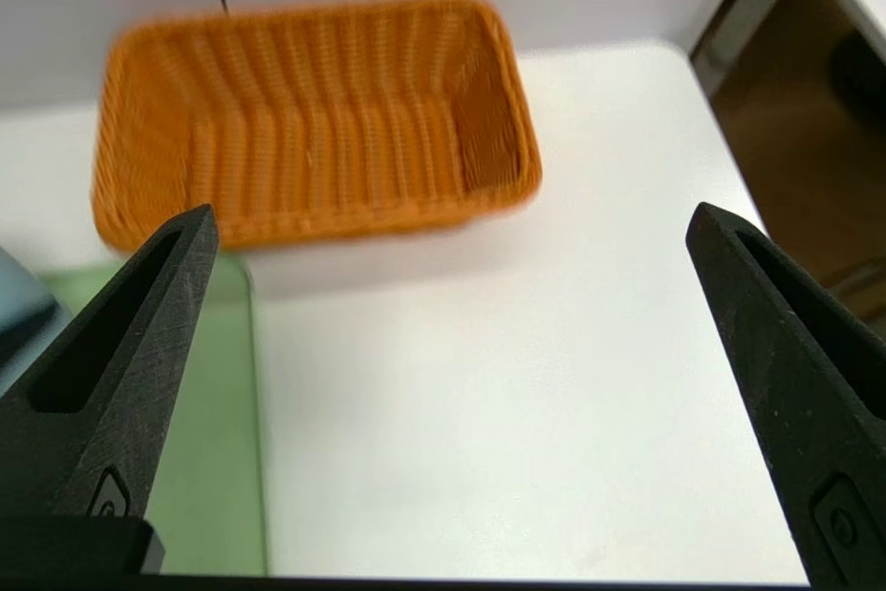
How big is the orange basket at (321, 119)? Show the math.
Physical span ~ 29.9 cm
Edges: (98, 145), (524, 102)
Apparent span = sqrt((524 - 98)**2 + (145 - 102)**2) = 428 px
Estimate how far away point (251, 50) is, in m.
0.49
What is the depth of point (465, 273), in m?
0.48
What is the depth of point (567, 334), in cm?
45.9
